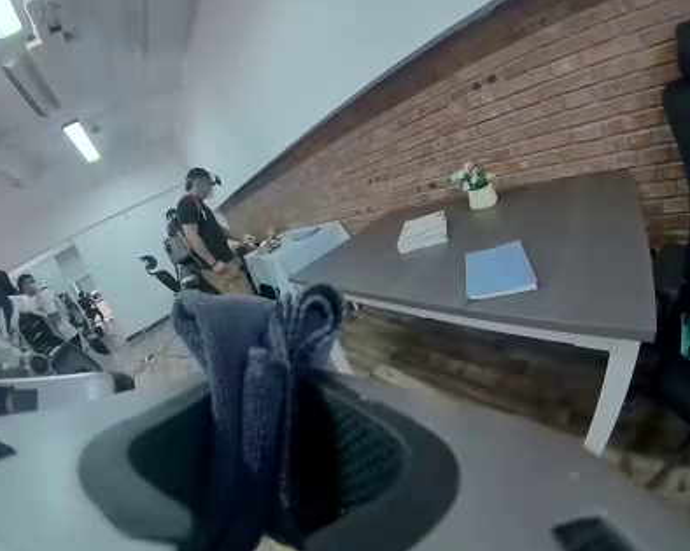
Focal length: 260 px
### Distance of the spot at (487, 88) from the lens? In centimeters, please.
About 88.9 cm.

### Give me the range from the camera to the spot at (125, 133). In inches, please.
About 105.6 in.

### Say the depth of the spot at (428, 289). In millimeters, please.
About 693 mm.

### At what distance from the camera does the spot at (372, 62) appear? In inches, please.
About 38.8 in.

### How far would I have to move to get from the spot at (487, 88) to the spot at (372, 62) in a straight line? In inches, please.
About 19.8 in.

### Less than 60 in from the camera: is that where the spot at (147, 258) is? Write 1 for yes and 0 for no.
0

